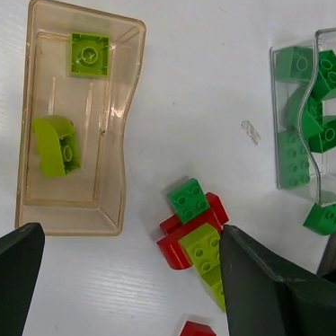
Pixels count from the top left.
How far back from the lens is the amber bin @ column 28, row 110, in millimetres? 293 mm
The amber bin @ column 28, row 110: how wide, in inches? 3.4 in
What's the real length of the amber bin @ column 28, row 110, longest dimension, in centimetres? 16.0 cm
